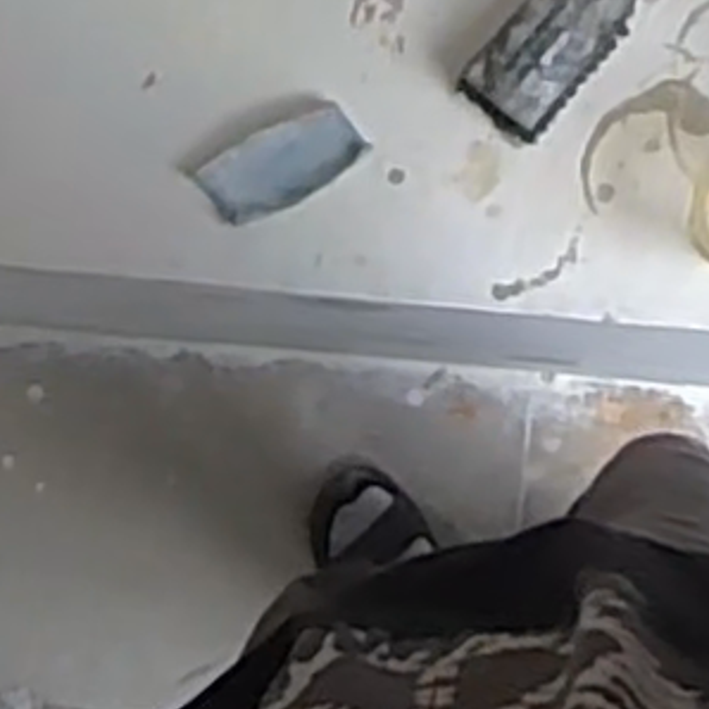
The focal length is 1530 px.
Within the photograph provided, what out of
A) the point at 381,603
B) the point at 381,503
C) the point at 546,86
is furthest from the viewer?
the point at 381,503

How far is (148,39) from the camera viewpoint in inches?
38.82

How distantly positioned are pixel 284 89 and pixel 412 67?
0.084 meters

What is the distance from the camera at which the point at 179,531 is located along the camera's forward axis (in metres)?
1.541

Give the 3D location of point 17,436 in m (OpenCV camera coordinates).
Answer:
(-0.339, 0.082, 1.535)

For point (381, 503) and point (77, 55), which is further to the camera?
point (381, 503)

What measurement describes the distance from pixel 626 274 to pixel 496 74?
5.89 inches

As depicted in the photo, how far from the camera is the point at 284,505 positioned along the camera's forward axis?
1542mm

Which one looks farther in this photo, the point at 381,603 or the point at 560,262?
the point at 560,262

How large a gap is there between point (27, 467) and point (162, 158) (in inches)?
25.30

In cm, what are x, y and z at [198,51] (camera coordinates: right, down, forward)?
(-10.1, -19.8, 98.3)

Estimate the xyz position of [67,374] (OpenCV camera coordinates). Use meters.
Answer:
(-0.289, 0.020, 1.535)

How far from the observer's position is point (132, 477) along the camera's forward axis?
60.42 inches

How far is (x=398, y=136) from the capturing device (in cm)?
96.6

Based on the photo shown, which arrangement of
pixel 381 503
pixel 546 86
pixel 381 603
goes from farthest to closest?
pixel 381 503
pixel 546 86
pixel 381 603

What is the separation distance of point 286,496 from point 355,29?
2.207ft

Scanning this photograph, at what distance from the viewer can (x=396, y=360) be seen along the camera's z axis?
1539mm

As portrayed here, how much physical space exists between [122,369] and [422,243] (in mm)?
636

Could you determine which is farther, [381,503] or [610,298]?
[381,503]

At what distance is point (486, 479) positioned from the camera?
4.963ft

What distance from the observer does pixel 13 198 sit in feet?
3.279

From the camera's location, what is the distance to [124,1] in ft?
3.226

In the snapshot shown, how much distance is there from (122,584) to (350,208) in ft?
2.276
